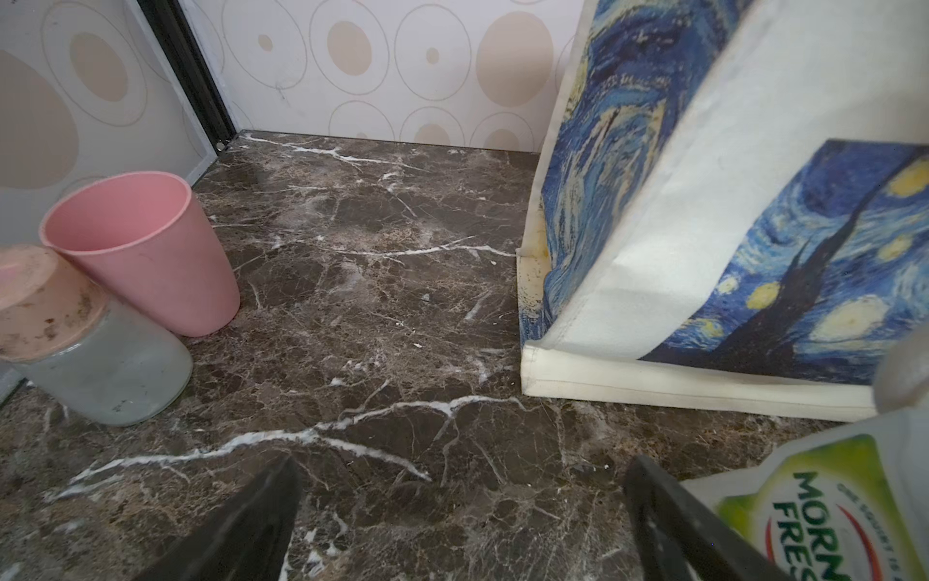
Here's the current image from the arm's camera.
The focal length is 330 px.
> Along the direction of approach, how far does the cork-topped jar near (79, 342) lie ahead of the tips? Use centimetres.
8.6 cm
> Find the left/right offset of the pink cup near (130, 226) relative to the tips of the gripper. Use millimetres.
left by 241 mm
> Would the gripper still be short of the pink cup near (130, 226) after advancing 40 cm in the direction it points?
nope
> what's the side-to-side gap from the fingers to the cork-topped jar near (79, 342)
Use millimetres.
left by 211 mm
